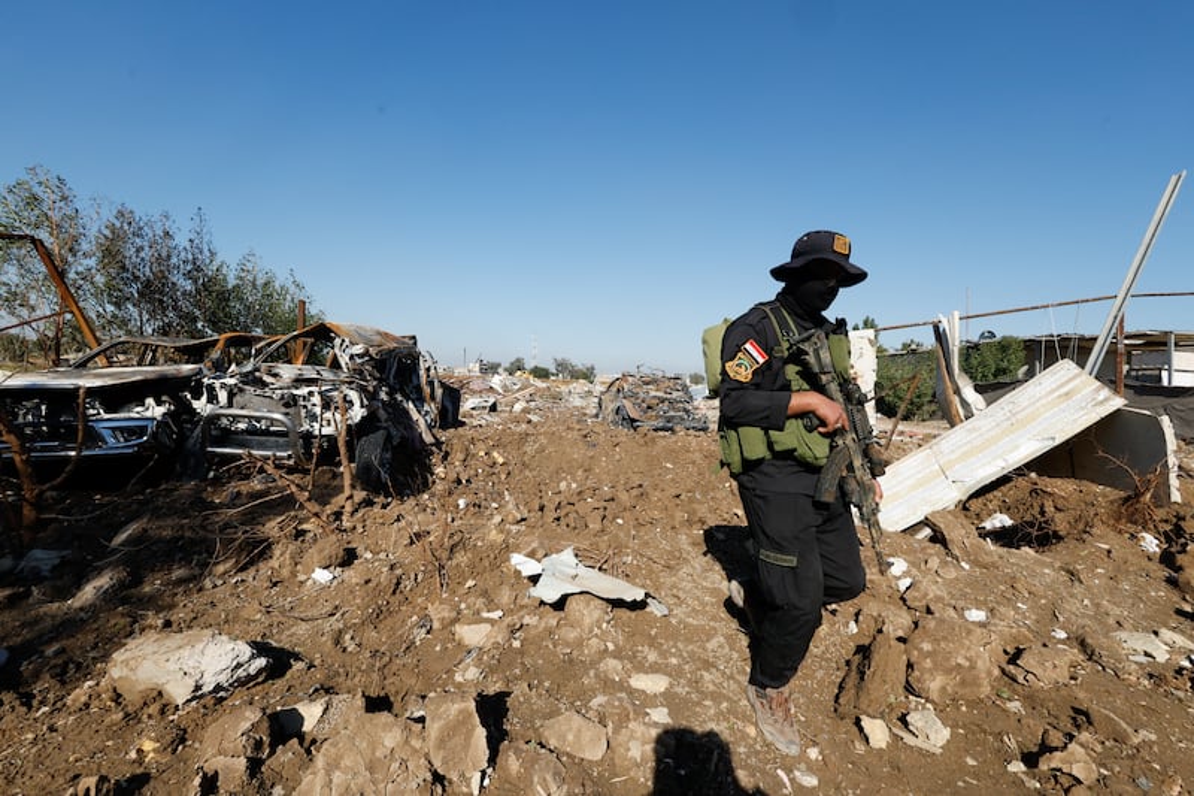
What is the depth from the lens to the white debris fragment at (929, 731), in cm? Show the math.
Edge pixels: (910, 710), (945, 745)
Real size parallel to the image plane ≈ 18.6 cm
Size in pixels = √((945 - 910)² + (745 - 710)²) = 49 px
Focal length ≈ 530 px
Depth = focal length × real size / size in pixels = 530 × 18.6 / 49 = 201.2 cm
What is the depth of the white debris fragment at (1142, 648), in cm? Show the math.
Edge pixels: (1114, 633), (1170, 657)
Real size parallel to the image plane ≈ 29.1 cm
Size in pixels = √((1170 - 1114)² + (657 - 633)²) = 61 px
Depth = focal length × real size / size in pixels = 530 × 29.1 / 61 = 252.8 cm
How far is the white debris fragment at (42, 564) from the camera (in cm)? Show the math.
Edge pixels: (17, 570), (68, 551)
Real size parallel to the image plane ≈ 33.4 cm
Size in pixels = √((68 - 17)² + (570 - 551)²) = 54 px
Depth = focal length × real size / size in pixels = 530 × 33.4 / 54 = 327.8 cm
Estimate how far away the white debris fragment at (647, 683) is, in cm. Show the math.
Edge pixels: (628, 681), (671, 682)
Real size parallel to the image plane ≈ 17.7 cm
Size in pixels = √((671 - 628)² + (682 - 681)²) = 43 px
Depth = focal length × real size / size in pixels = 530 × 17.7 / 43 = 218.2 cm
